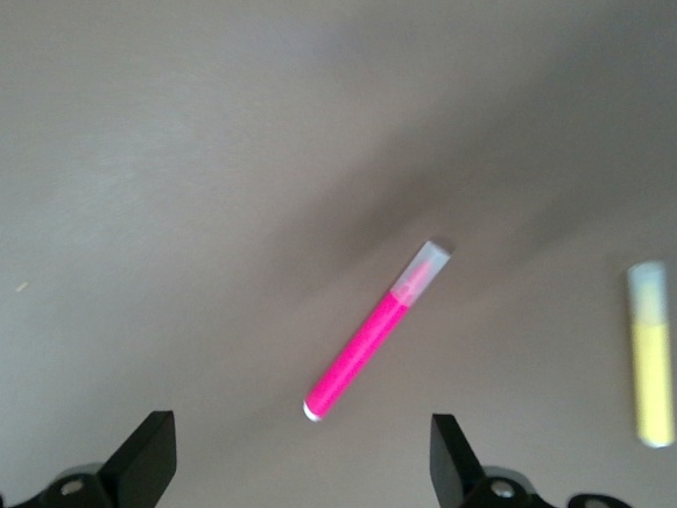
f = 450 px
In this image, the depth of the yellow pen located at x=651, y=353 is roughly 27.3 centimeters.
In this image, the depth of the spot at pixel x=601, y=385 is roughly 28.8 centimeters.
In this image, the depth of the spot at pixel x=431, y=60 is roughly 22.0 centimeters.
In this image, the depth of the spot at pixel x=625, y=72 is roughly 22.2 centimeters.
